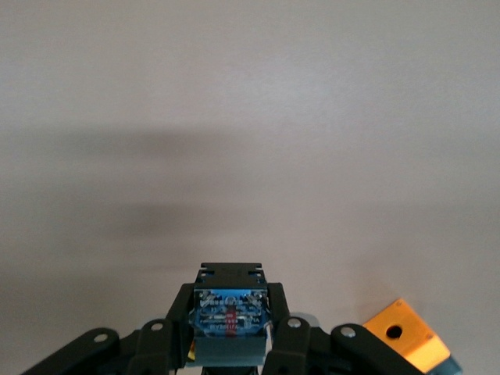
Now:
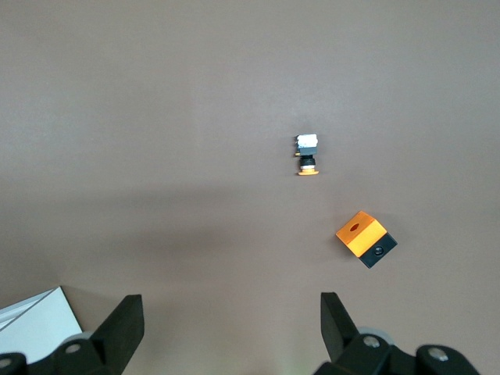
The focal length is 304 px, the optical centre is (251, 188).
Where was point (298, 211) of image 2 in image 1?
[309, 294]
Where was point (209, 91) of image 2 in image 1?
[177, 95]
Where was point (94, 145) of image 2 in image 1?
out of view
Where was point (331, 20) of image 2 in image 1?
out of view
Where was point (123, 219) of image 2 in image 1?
[23, 296]
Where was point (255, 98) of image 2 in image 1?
[257, 114]
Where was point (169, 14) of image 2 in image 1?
out of view
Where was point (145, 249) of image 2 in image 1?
[61, 340]
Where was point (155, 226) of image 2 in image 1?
[77, 307]
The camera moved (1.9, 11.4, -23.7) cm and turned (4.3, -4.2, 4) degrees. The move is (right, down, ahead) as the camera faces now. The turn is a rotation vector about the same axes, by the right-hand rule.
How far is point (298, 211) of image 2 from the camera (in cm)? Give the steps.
In image 1: (309, 294)
Lens distortion: small
Corrected for the turn = (309, 294) rotated by (-4.3, 4.2, -4) degrees = (343, 317)
Shift in y = 317 - 211 = 106 px
Pixels from centre = 317 - 188 = 129 px
Depth = (focal length * move down - pixels from centre * move ahead) / shift = (304 * 11.4 - 129 * (-23.7)) / 106 = (3465.6 - (-3057.3)) / 106 = 6522.9 / 106 = 61.5 cm
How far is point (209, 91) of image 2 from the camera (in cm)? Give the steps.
In image 1: (177, 95)
Lens distortion: small
Corrected for the turn = (177, 95) rotated by (-4.3, 4.2, -4) degrees = (196, 125)
Shift in y = 125 - 91 = 34 px
Pixels from centre = 125 - 188 = -63 px
Depth = (focal length * move down - pixels from centre * move ahead) / shift = (304 * 11.4 - (-63) * (-23.7)) / 34 = (3465.6 - 1493.1) / 34 = 1972.5 / 34 = 58.0 cm
